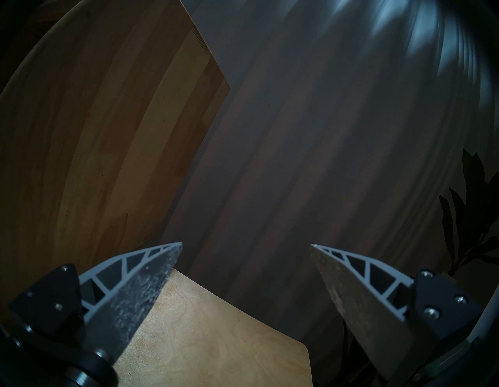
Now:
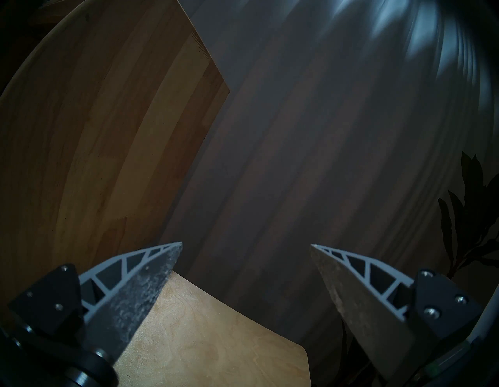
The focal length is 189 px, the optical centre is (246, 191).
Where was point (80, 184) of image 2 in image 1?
[81, 181]
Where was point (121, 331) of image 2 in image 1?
on the gripper
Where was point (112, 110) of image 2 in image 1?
[113, 106]
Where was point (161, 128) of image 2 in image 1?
[161, 124]
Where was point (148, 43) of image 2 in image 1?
[149, 39]
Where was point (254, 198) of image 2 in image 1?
[255, 196]
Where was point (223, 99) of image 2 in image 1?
[223, 96]
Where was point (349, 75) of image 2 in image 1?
[350, 73]
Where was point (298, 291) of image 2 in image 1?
[298, 289]
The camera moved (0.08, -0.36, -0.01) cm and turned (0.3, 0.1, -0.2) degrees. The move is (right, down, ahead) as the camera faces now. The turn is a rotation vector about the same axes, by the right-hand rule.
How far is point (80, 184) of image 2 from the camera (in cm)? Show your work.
In image 1: (81, 181)
Lens distortion: too large to triangulate
Depth by eye ≈ 17.7 cm
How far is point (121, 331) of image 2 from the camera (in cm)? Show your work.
In image 1: it moves with the camera, so can't triangulate
Depth by eye ≈ 6.0 cm
